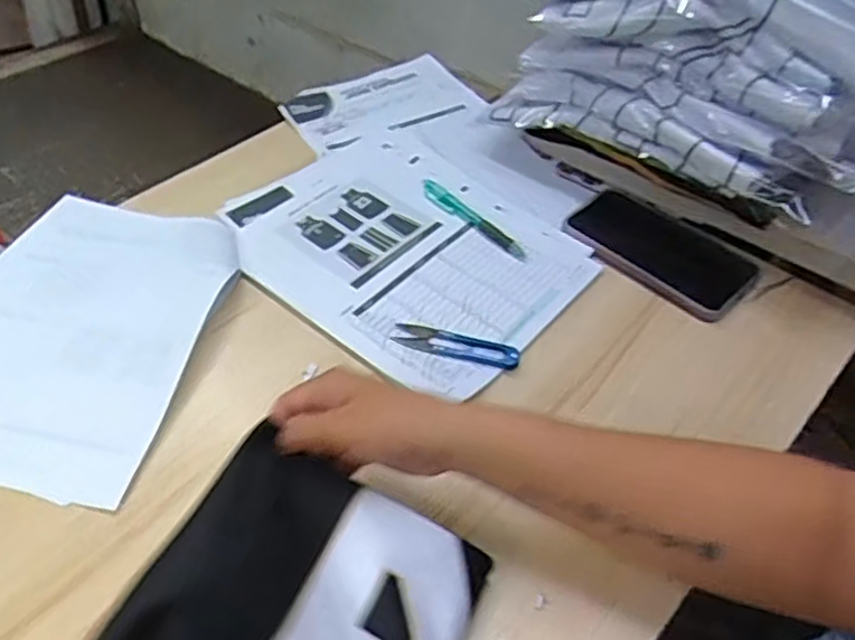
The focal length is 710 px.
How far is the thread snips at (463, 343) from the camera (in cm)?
57.6
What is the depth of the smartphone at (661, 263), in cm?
65.7
